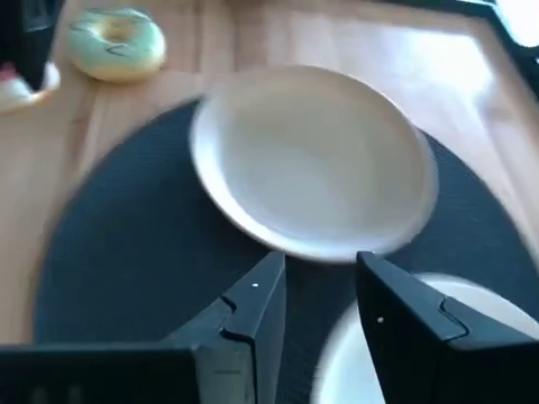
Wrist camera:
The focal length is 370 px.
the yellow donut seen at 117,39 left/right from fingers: 17 centimetres left
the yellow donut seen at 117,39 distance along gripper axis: 26 centimetres
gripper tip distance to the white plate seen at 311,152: 23 centimetres
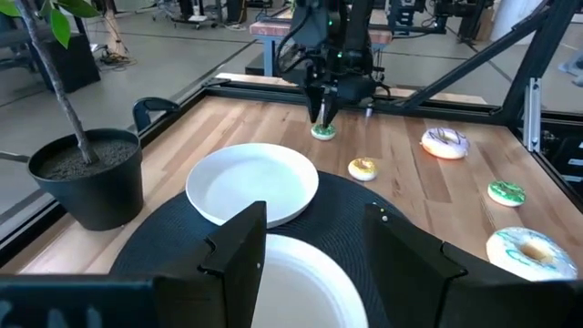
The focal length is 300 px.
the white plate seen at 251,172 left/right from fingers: 8 centimetres left
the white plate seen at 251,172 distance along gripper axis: 36 centimetres
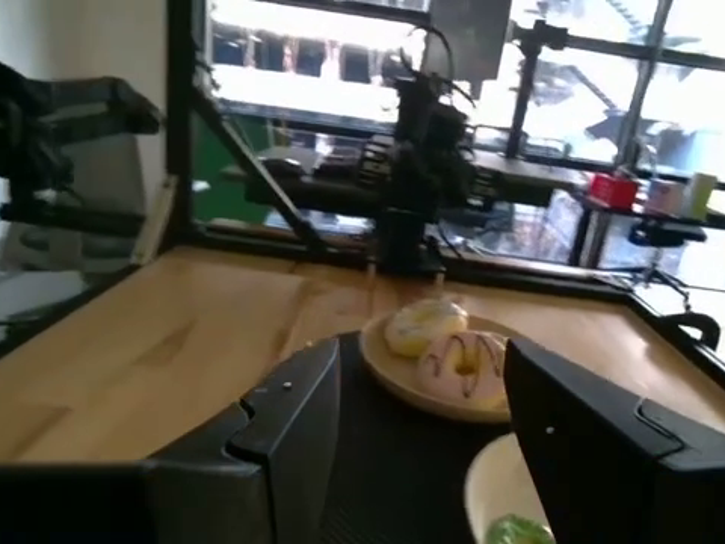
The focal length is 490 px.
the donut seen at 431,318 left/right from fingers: 4 centimetres right
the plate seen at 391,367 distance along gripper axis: 31 centimetres
